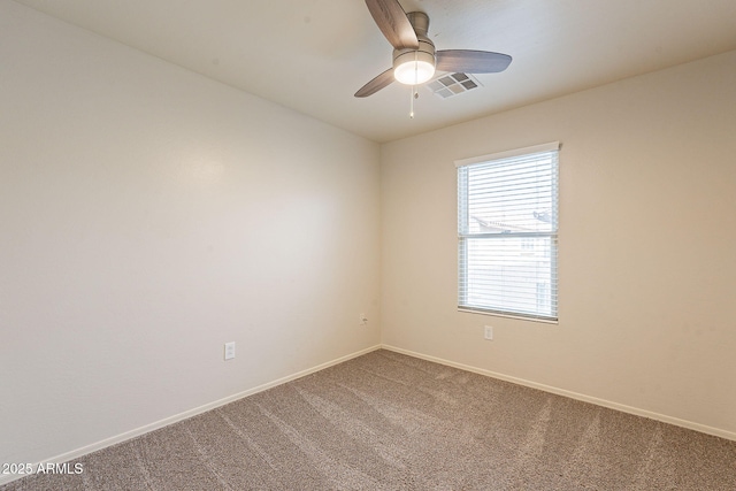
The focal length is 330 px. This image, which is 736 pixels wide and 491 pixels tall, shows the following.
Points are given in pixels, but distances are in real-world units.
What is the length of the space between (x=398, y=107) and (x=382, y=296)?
2.17 metres

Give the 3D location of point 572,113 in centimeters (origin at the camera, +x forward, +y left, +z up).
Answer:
(277, -170, 110)

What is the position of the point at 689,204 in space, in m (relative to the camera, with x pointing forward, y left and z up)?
(2.31, -2.23, 0.29)

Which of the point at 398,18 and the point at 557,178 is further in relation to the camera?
the point at 557,178

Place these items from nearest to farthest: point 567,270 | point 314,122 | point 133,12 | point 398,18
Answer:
1. point 398,18
2. point 133,12
3. point 567,270
4. point 314,122

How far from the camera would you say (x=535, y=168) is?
298 centimetres

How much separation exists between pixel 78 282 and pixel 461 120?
3.34 metres

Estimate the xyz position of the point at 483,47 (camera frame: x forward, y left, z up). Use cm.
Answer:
(218, -76, 130)

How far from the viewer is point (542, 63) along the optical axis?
2.33m

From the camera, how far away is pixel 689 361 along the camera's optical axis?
2.30 metres

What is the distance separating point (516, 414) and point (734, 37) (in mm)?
2809

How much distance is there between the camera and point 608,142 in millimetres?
2605

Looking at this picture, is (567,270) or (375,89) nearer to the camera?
(375,89)

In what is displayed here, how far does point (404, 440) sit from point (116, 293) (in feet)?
6.79

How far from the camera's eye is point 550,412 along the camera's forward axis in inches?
98.8

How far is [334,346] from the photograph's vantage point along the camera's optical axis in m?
3.55

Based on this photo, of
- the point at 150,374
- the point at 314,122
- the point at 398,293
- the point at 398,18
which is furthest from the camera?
the point at 398,293

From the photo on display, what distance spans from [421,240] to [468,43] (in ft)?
6.65

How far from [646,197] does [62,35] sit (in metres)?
3.97

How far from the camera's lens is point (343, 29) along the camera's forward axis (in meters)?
1.98

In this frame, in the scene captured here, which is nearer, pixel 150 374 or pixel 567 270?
pixel 150 374

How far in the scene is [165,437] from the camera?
217cm

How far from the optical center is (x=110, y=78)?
82.6 inches
